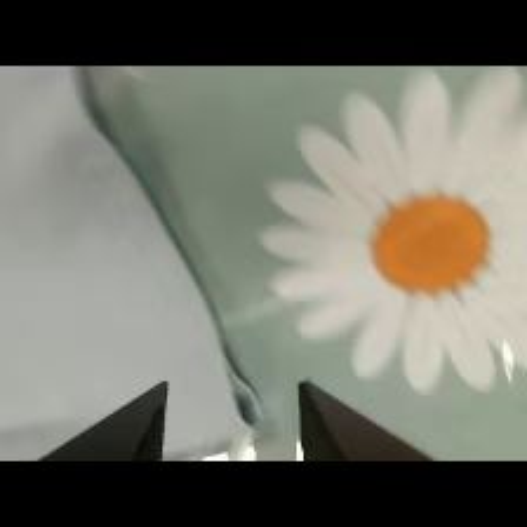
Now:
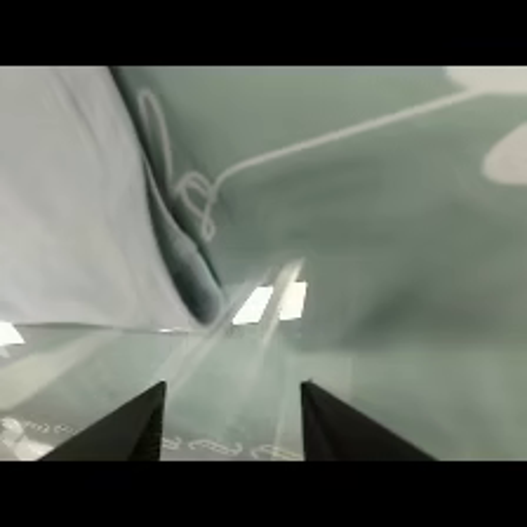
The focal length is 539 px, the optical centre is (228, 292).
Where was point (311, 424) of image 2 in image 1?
on the gripper
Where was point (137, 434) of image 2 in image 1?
on the gripper
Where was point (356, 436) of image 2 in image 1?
on the gripper
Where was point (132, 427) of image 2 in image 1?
on the gripper
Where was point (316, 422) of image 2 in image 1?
on the gripper
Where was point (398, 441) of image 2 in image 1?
on the gripper
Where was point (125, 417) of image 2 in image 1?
on the gripper
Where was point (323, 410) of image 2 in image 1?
on the gripper
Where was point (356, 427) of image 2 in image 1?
on the gripper
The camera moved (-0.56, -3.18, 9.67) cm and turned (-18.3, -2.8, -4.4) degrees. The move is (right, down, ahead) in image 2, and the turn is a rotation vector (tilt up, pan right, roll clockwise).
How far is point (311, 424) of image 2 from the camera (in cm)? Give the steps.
Same point in image 1: it moves with the camera, so can't triangulate
Depth ~ 17.9 cm
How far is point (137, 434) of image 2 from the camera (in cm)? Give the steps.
Same point in image 1: it moves with the camera, so can't triangulate
Depth ~ 15.1 cm
